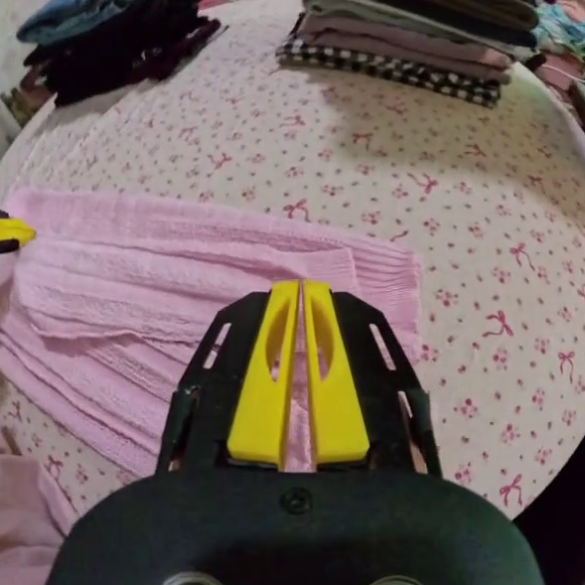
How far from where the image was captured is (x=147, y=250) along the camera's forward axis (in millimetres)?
275

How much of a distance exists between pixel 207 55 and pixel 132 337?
0.605 meters

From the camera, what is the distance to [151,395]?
208mm

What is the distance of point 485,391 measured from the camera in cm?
20.2

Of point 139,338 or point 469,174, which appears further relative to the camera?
point 469,174

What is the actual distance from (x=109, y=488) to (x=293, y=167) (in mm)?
397

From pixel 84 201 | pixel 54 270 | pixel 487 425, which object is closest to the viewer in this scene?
pixel 487 425

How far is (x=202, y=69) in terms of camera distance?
1.417ft

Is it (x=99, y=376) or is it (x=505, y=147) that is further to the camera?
(x=505, y=147)

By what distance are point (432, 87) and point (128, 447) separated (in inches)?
24.17

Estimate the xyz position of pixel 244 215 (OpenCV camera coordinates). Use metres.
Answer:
(-0.048, -0.078, 0.272)

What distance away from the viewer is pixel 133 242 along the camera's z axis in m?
0.278

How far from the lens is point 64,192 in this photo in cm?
34.3

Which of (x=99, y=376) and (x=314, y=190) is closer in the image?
(x=99, y=376)

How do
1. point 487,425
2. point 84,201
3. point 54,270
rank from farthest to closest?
point 84,201 → point 54,270 → point 487,425

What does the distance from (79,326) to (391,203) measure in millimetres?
347

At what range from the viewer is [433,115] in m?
0.326

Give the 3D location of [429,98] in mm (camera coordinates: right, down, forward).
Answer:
(215, -301, 342)

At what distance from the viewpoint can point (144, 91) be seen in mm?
427

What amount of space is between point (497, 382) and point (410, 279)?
0.414ft

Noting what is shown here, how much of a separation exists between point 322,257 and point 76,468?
337 millimetres

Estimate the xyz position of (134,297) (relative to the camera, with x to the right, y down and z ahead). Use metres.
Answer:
(-0.153, 0.005, 0.246)

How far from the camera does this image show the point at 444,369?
0.214m
